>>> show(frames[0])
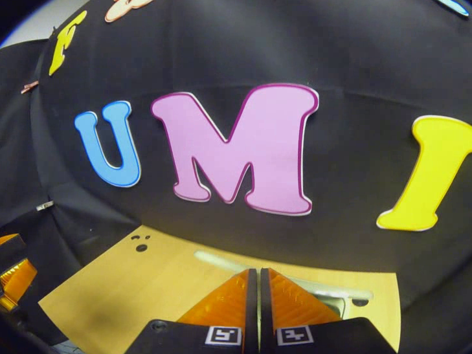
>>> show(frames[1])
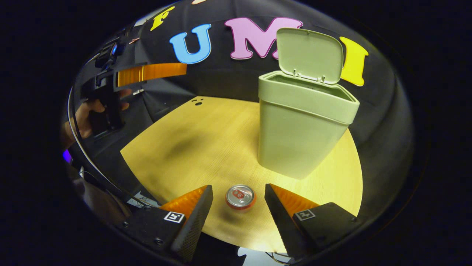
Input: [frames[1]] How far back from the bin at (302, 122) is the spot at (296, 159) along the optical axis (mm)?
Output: 70 millimeters
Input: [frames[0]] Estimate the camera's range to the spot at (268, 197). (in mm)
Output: 429 millimeters
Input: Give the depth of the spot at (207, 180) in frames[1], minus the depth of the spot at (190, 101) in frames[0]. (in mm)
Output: -52 millimeters
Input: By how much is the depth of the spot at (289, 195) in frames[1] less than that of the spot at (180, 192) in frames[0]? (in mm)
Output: 432 millimeters
